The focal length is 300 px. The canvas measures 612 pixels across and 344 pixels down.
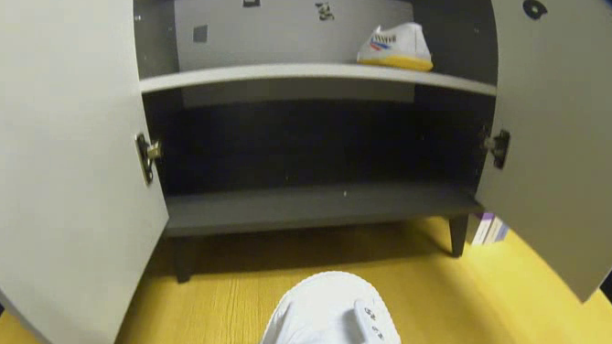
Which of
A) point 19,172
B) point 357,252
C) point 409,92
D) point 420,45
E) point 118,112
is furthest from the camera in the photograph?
point 409,92

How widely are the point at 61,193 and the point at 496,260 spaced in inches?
24.08

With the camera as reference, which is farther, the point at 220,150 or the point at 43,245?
the point at 220,150

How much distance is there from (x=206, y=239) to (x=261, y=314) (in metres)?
0.214

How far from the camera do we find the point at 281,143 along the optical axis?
1.901 feet

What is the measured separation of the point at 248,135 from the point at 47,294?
0.487 metres

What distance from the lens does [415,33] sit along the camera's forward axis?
0.313 meters

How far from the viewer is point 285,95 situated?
559mm

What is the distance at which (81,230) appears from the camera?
158mm

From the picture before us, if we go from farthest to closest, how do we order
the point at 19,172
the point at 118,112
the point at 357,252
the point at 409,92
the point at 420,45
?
the point at 409,92
the point at 357,252
the point at 420,45
the point at 118,112
the point at 19,172

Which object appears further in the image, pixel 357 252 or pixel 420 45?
pixel 357 252

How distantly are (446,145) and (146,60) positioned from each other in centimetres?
49.4

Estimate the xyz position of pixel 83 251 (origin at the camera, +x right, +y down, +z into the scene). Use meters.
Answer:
(-0.155, 0.056, 0.154)

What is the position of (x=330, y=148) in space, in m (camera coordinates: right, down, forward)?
(0.050, -0.053, 0.581)

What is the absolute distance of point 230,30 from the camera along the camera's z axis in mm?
485

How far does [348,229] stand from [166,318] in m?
0.358

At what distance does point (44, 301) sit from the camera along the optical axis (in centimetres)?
10.0

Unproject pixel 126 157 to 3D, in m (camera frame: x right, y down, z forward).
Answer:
(-0.167, -0.022, 0.240)

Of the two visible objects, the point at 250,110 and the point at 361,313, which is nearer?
the point at 361,313

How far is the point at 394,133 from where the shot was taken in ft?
1.984

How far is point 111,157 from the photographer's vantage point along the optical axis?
0.211m

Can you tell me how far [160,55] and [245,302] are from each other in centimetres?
44.9

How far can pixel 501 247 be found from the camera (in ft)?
1.541
